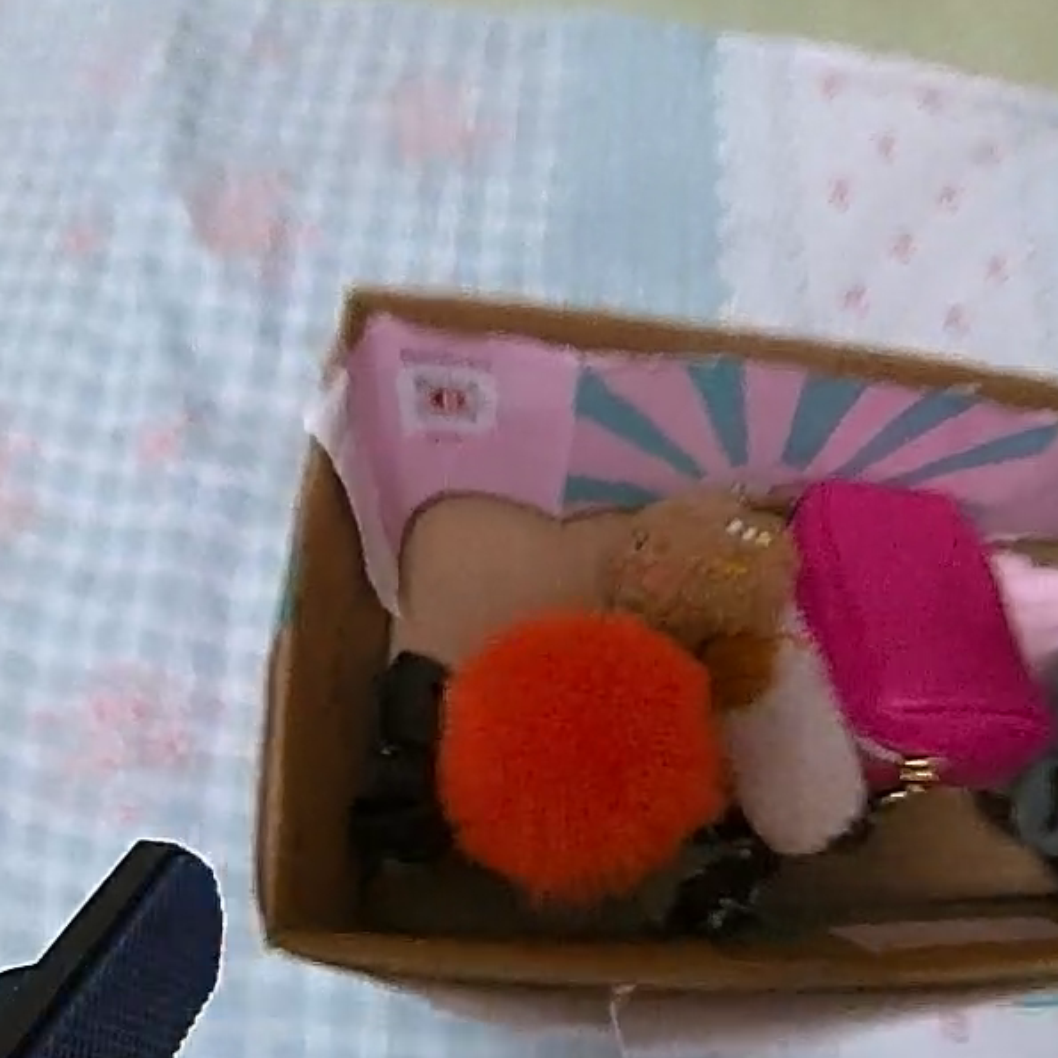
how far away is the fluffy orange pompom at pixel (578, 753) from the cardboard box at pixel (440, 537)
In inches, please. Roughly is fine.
5 in.
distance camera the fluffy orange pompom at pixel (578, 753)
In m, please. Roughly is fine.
0.26 m.
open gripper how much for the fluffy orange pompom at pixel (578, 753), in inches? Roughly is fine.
3 in.
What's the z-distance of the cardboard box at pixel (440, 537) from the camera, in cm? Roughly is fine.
36 cm.
